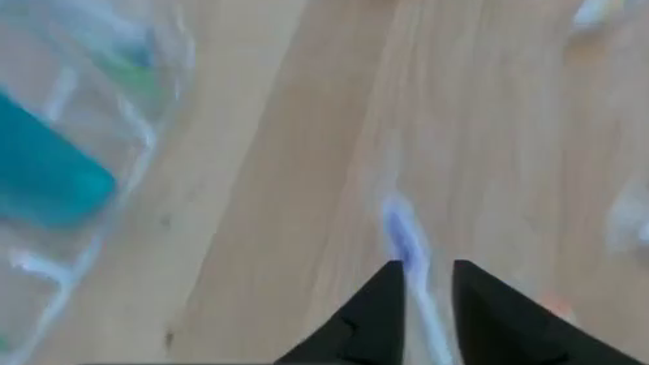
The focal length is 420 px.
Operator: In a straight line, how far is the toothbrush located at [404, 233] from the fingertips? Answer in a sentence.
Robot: It's 64 millimeters.
